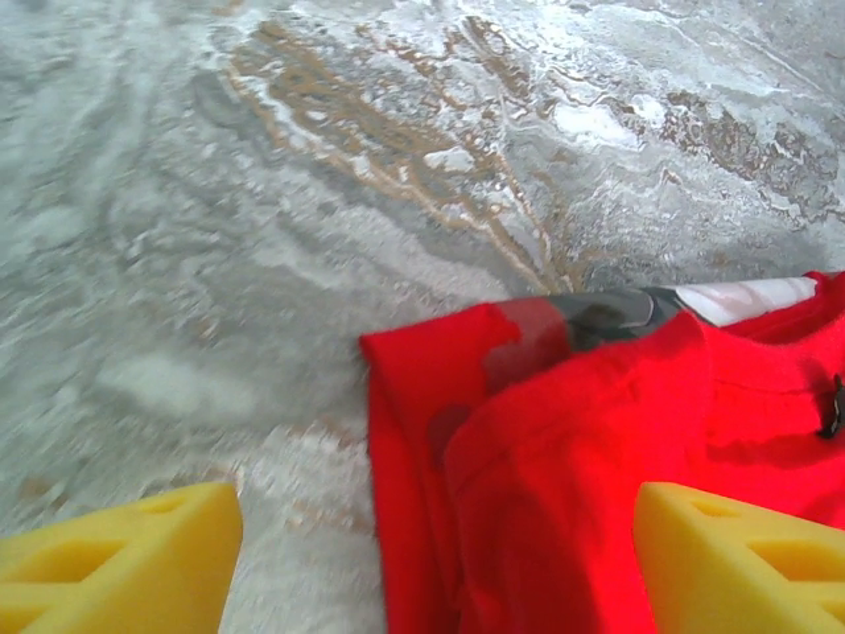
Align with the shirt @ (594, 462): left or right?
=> Right.
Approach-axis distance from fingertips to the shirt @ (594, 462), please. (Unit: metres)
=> 0.018 m.
